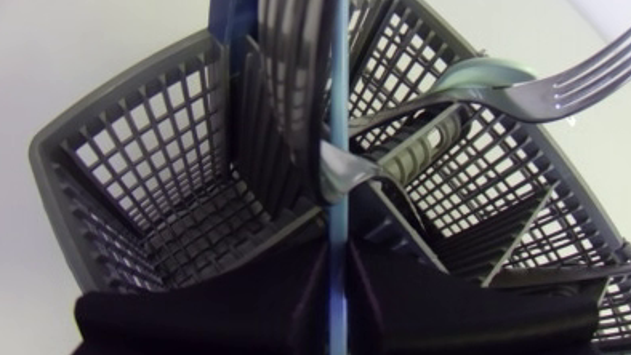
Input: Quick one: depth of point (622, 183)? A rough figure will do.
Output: 12 in
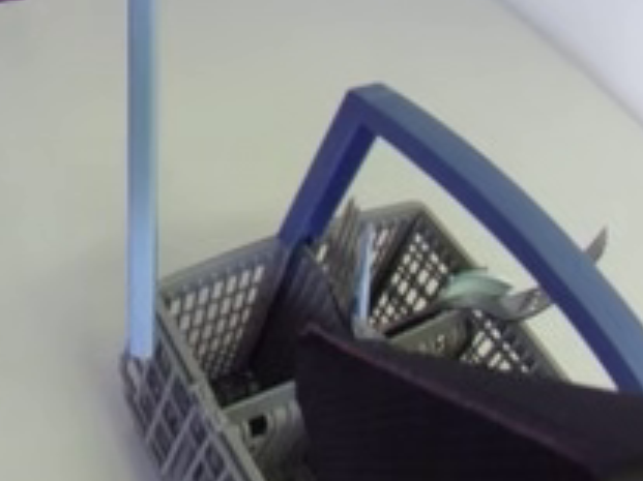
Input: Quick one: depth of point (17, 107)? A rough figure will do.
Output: 19 in
